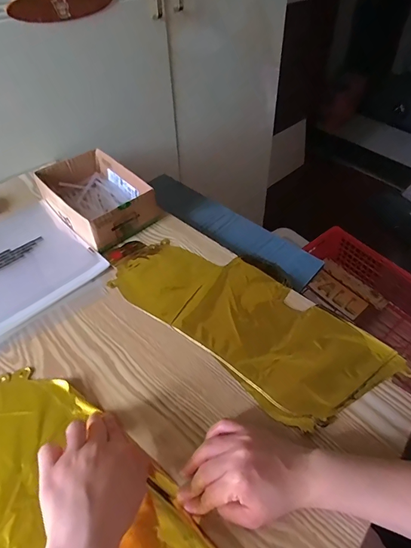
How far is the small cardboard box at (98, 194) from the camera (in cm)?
62.5
